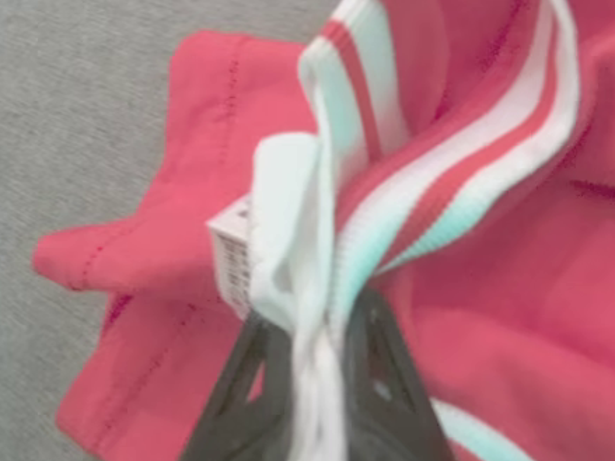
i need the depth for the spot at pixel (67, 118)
25.6 centimeters.
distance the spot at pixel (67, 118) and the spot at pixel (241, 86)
8.9 centimeters.
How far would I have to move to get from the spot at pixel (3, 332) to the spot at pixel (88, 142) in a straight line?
7.5 centimeters.
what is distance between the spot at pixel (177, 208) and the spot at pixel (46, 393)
8.9 centimeters.
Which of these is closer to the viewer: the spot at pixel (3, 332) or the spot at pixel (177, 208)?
The spot at pixel (177, 208).
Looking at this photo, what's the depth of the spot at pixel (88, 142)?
24.8 centimeters.
